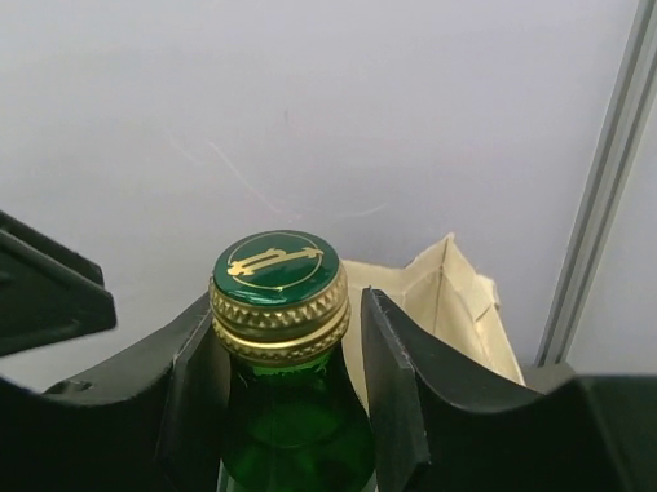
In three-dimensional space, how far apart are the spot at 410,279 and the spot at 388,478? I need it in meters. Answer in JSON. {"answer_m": 0.398}
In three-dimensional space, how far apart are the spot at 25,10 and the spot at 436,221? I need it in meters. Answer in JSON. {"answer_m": 0.458}
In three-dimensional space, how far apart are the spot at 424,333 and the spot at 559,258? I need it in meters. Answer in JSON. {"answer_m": 0.650}
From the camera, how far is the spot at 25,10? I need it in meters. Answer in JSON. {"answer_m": 0.397}
